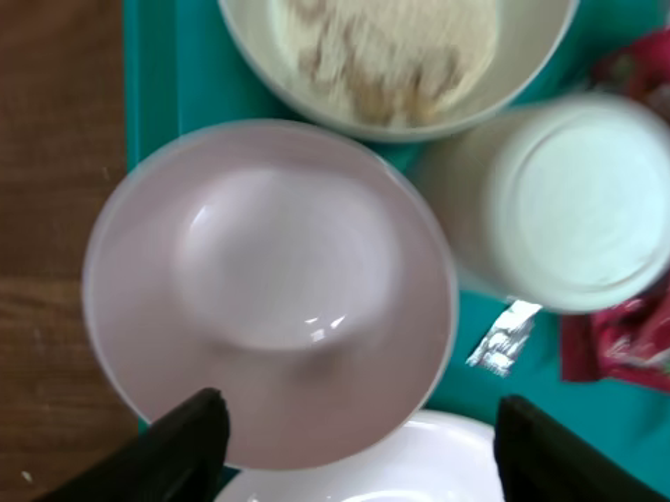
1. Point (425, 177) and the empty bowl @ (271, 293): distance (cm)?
8.0 centimetres
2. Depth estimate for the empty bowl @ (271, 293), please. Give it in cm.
19.4 centimetres
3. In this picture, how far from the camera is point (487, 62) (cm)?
17.5 centimetres
